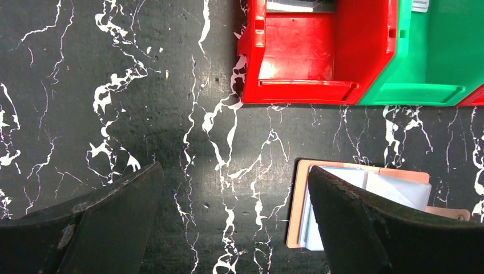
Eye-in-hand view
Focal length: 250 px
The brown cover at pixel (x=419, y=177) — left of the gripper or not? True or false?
false

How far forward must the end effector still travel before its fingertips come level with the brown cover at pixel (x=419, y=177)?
6.5 centimeters from the fingertips.

